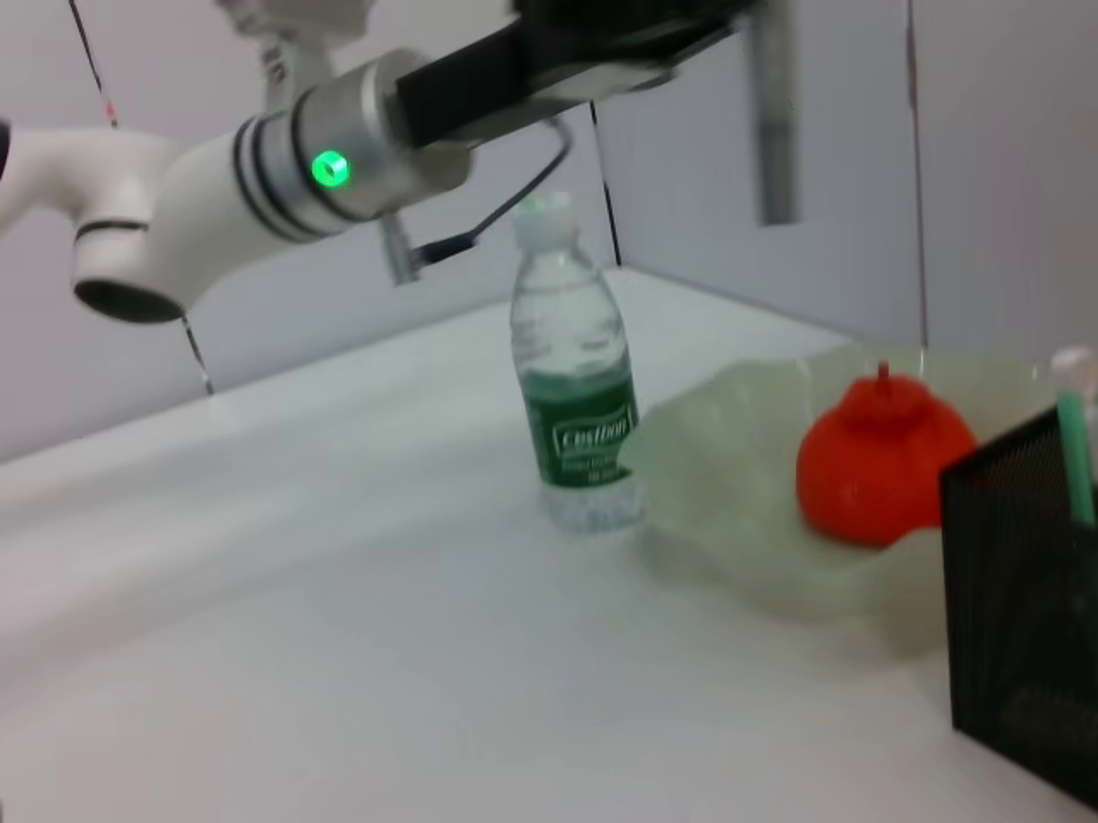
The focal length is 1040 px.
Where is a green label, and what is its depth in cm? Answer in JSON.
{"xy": [580, 432], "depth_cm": 53.2}
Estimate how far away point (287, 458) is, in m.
0.734
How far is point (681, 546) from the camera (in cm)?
53.4
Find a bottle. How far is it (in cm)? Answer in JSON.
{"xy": [570, 347], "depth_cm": 51.9}
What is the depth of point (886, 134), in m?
0.649
